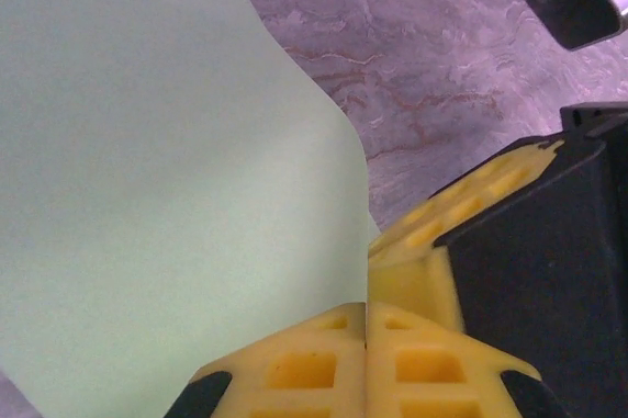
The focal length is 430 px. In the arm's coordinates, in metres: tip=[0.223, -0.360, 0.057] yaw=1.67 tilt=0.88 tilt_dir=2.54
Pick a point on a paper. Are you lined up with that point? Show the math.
Paper: pixel (183, 192)
Where the gripper would land if lowered straight down: (279, 306)
Gap right in the image ≈ -0.028 m
Gap up in the image ≈ 0.031 m
Image right, in the arm's axes = (cos(yaw), sin(yaw)) = (cos(1.67), sin(1.67)) = (-0.099, 0.995)
Image up, in the arm's axes = (-sin(yaw), cos(yaw)) = (-0.995, -0.099)
Move = gap right * image right + gap up * image up = -0.028 * (-0.099, 0.995) + 0.031 * (-0.995, -0.099) = (-0.028, -0.031) m
New position = tip + move = (0.223, -0.360) + (-0.028, -0.031) = (0.195, -0.391) m
Length of the move = sqrt((-0.028)^2 + (-0.031)^2) = 0.042 m
Lined up (within 0.02 m)? 0.042 >= 0.02, so no
